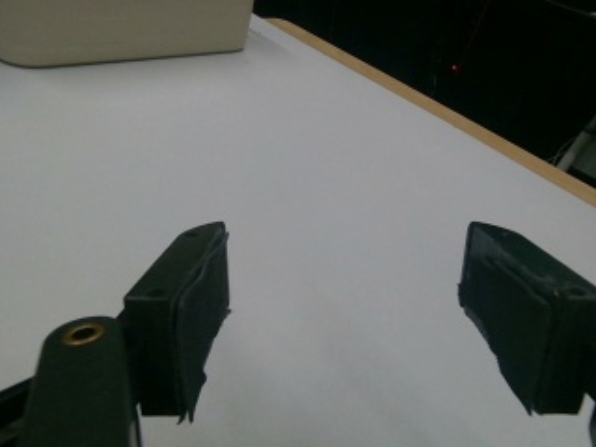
What's the spatial distance between the point at x=84, y=161 and the point at x=118, y=105? In centimeters, please.
=> Close to 7.9 cm.
Determine the distance from the point at x=509, y=406 to the point at x=522, y=330. In centimeters, please.
=> Close to 14.3 cm.
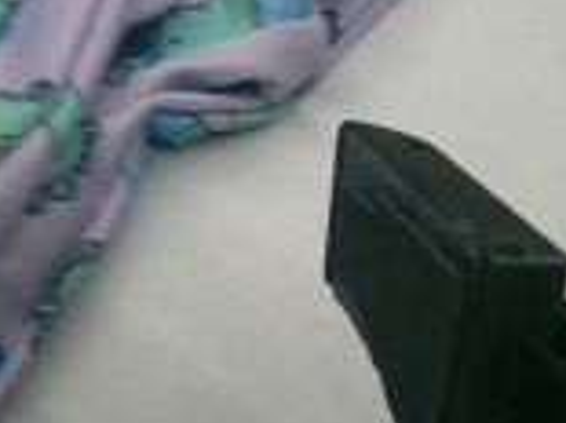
What's the spatial distance between the point at x=27, y=406 and the point at x=242, y=216? In centimeters, please.
=> Close to 6.4 cm.
Determine the distance from the point at x=356, y=30 to the point at x=45, y=100. In centimeters, please.
=> Close to 9.7 cm.
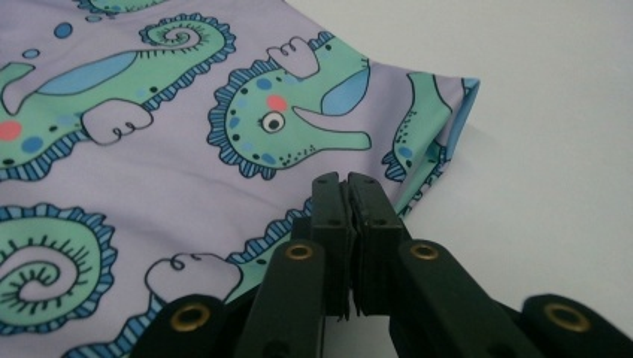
What's the spatial distance between the point at x=290, y=143 and the point at x=379, y=79? In centimeters, please.
=> Close to 5.4 cm.
Determine the distance from the point at x=527, y=120 to the point at x=57, y=211. In centimeters, please.
=> Close to 19.6 cm.
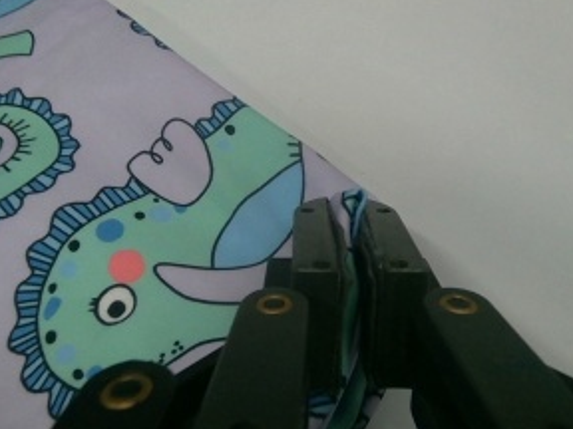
What's the spatial distance between the point at x=404, y=169 and the point at x=162, y=245? In centimeters, please.
=> Close to 7.1 cm.
Determine the distance from the point at x=120, y=257 to the point at x=72, y=16. In centimeters, please.
=> Close to 9.1 cm.
